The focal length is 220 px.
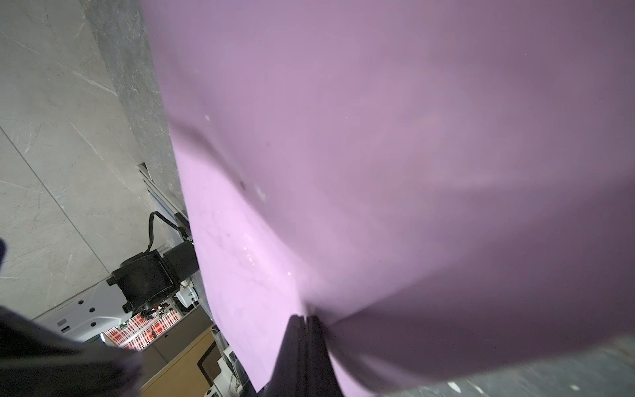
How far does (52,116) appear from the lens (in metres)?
0.45

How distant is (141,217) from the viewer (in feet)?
2.18

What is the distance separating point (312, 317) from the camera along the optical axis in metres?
0.10

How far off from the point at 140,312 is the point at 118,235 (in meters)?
0.38

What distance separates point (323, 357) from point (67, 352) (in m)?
0.07

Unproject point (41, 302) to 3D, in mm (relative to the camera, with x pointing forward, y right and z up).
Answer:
(567, -671, -249)

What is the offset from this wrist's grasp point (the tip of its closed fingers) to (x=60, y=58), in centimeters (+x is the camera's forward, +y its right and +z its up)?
(33.0, -46.4, 30.1)

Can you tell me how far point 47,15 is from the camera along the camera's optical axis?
392 mm

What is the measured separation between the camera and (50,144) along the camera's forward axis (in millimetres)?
464

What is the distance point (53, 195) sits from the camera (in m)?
0.50

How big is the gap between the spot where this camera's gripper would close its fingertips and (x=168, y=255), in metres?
0.42

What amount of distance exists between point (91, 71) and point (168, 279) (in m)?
0.43

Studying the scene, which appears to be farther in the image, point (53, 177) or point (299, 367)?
point (53, 177)

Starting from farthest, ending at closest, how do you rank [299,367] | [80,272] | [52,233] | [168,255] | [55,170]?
1. [80,272]
2. [52,233]
3. [55,170]
4. [168,255]
5. [299,367]

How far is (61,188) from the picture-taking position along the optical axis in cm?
50.4

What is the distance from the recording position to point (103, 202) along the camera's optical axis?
1.888ft

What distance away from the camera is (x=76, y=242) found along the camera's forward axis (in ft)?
1.86

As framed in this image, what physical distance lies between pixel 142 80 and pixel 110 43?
0.10m

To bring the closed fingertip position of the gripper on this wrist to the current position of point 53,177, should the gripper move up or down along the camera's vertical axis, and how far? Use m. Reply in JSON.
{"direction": "up", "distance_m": 0.095}

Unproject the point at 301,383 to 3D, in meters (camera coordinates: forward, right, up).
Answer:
(0.064, -0.001, -0.049)

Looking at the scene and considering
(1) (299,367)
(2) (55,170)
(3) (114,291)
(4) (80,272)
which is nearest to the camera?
(1) (299,367)

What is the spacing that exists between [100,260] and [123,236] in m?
0.08

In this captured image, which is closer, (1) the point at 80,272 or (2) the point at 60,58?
(2) the point at 60,58

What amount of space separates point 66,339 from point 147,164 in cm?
54.1

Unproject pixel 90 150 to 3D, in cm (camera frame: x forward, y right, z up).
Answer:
(51.4, -49.4, 10.5)

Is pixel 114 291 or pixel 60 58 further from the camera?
pixel 60 58

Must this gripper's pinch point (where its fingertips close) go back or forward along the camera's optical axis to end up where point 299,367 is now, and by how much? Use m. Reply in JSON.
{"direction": "back", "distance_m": 0.027}
